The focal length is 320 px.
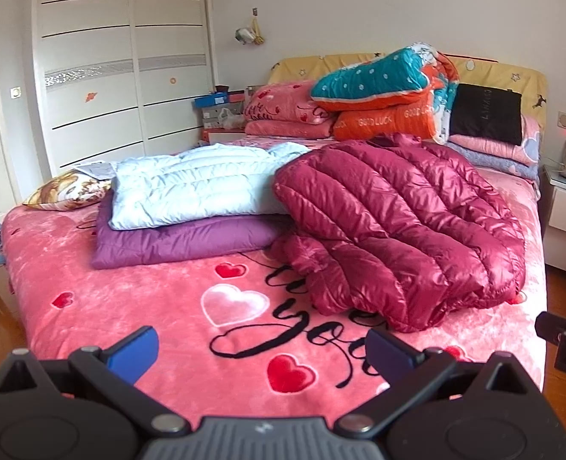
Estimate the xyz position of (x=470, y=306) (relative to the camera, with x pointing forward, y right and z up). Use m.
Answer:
(0.354, 0.246, -0.093)

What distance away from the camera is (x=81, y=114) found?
1.833m

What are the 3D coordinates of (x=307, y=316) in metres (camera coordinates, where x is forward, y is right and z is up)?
(0.399, 0.032, -0.111)

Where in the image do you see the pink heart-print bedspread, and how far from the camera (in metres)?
[163,297], 0.425 metres

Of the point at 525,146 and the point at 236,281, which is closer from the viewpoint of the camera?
the point at 236,281

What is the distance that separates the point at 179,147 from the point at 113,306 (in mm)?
2385

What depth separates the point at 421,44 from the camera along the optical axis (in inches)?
45.29

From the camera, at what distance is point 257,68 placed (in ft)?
7.643

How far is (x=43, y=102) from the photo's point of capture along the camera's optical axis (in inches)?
62.03

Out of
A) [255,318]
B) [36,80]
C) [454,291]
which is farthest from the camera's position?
[36,80]

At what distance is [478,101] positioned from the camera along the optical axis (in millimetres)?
1171

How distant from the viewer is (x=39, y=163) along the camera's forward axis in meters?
1.907

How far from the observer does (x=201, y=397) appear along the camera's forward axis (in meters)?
0.275

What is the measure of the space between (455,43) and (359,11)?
2.139 ft

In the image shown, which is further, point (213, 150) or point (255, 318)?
point (213, 150)

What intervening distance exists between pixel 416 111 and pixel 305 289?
1088 millimetres

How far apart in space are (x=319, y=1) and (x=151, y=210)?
210.0cm

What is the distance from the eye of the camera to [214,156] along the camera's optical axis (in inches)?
23.76
